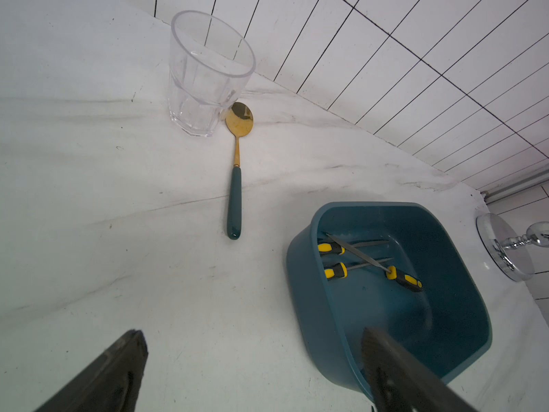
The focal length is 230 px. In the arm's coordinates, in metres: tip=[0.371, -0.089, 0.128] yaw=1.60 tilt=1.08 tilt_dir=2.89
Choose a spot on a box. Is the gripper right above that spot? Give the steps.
Box: at (298, 271)
Spot straight below the gripper: (180, 346)
Error right in the picture ≈ 0.098 m
Error up in the picture ≈ 0.058 m
Picture right, in the arm's axes = (cos(yaw), sin(yaw)) = (cos(1.60), sin(1.60)) = (-0.029, 1.000)
Picture up, in the arm's axes = (-sin(yaw), cos(yaw)) = (-1.000, -0.029)
Move = error right × picture right + error up × picture up = 0.098 × (-0.029, 1.000) + 0.058 × (-1.000, -0.029) = (-0.061, 0.096) m
Target = tip + move = (0.371, -0.089) + (-0.061, 0.096) = (0.310, 0.007) m
Distance to move = √((-0.061)² + 0.096²) = 0.114 m
Lined up (within 0.02 m)? 0.114 ≥ 0.02, so no
